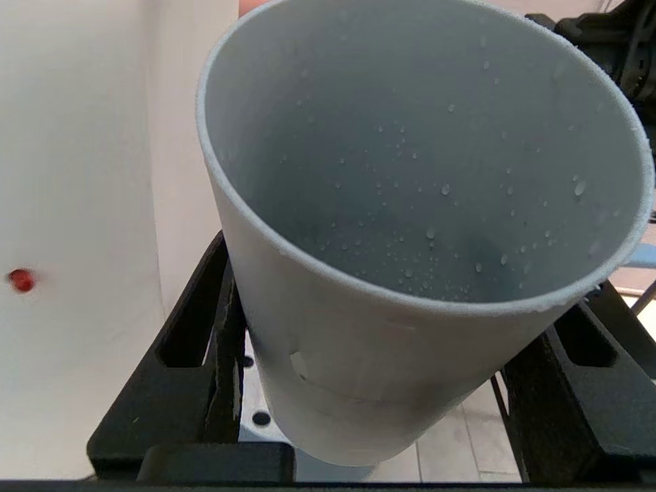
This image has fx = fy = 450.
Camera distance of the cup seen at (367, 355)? 6.4 cm.
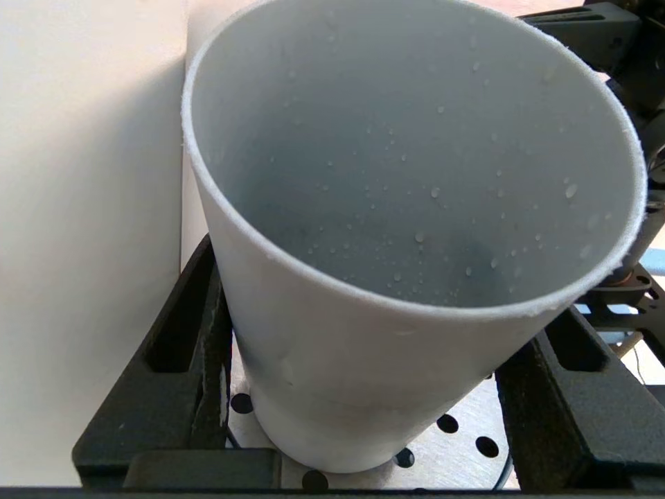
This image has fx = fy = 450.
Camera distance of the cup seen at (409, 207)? 12.7 cm.
